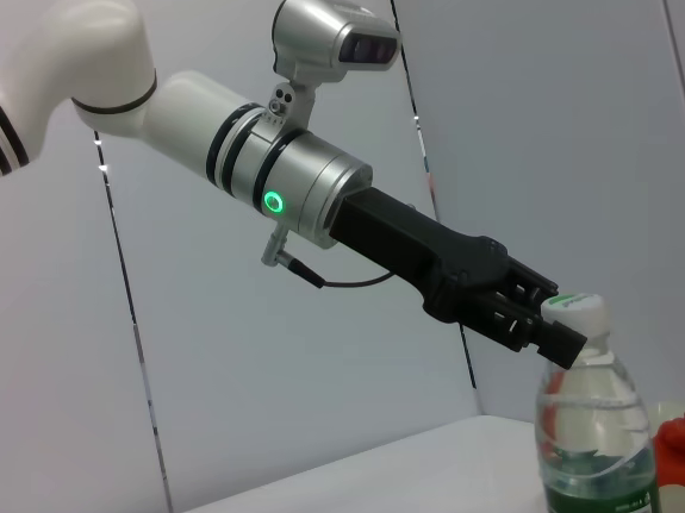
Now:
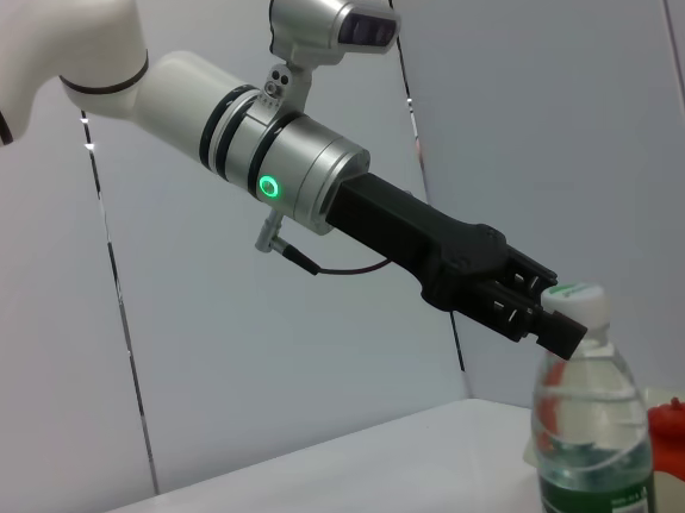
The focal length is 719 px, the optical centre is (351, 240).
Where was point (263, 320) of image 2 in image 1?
[273, 337]
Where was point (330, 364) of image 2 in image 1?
[340, 381]
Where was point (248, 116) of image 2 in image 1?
[253, 133]
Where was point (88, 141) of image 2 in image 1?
[101, 161]
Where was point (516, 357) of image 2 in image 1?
[527, 372]
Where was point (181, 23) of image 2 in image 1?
[192, 44]
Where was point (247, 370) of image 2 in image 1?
[257, 387]
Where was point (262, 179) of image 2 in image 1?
[267, 194]
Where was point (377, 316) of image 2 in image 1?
[386, 331]
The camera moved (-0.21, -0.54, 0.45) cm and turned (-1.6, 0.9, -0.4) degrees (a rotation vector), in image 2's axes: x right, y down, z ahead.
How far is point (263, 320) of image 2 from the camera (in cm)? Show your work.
Same point in image 1: (273, 337)
Lens distortion: small
With the camera's turn undone = (273, 337) rotated by (1.6, -0.9, 0.4) degrees = (261, 316)
Shift in y = 316 - 320 = -4 px, too small to triangulate
Depth ≈ 88.2 cm
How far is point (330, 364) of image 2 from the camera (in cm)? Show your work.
Same point in image 1: (340, 381)
Lens distortion: small
With the camera's turn undone = (340, 381) rotated by (1.6, -0.9, 0.4) degrees = (328, 360)
Shift in y = 360 - 364 = -4 px, too small to triangulate
Depth ≈ 90.8 cm
